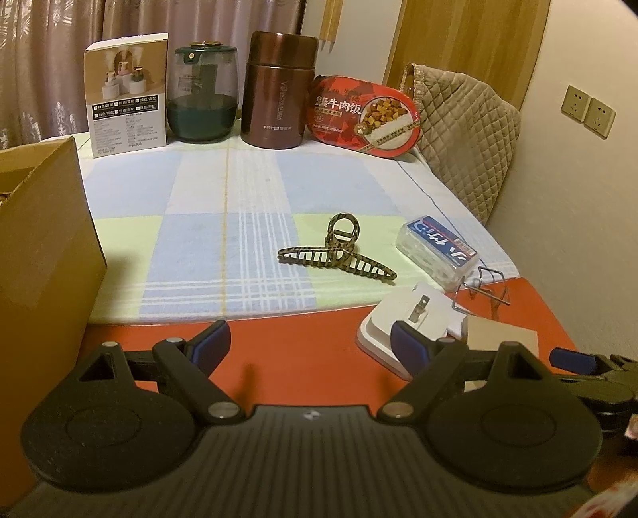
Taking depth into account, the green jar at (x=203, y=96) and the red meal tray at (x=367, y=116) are 279 millimeters apart.
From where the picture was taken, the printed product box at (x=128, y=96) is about 338 millimeters away.
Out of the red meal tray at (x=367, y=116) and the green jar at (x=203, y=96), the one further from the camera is the red meal tray.
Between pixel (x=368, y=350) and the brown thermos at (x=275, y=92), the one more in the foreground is pixel (x=368, y=350).
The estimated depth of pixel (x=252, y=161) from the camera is 425 millimeters.
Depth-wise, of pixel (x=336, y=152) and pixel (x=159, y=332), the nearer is pixel (x=159, y=332).
